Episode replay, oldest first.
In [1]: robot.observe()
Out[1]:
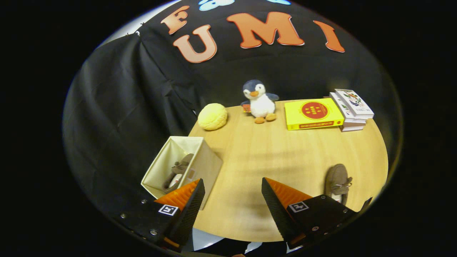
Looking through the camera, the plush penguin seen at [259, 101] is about 20 inches away.
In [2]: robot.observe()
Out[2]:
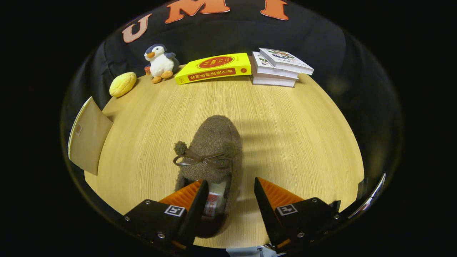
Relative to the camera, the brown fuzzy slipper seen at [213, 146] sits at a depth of 6 inches.
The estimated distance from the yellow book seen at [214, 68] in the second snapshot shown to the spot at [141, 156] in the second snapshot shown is 14 inches.
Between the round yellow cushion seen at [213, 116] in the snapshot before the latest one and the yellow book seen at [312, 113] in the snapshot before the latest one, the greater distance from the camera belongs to the round yellow cushion.
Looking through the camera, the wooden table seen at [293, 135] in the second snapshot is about 9 inches away.
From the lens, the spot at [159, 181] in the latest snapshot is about 7 inches away.
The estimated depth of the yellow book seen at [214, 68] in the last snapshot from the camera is 13 inches.
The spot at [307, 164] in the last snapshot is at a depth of 8 inches.
